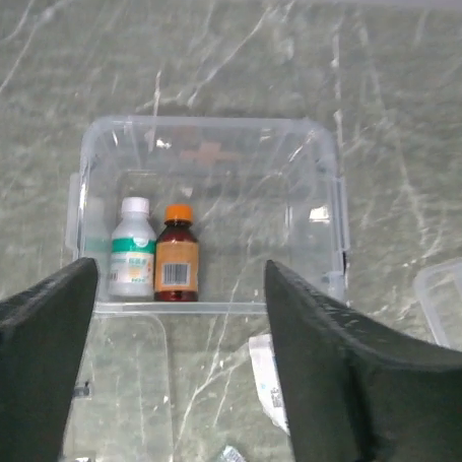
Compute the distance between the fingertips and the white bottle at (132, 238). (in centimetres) 25.2
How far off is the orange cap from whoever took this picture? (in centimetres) 41.0
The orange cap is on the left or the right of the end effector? left
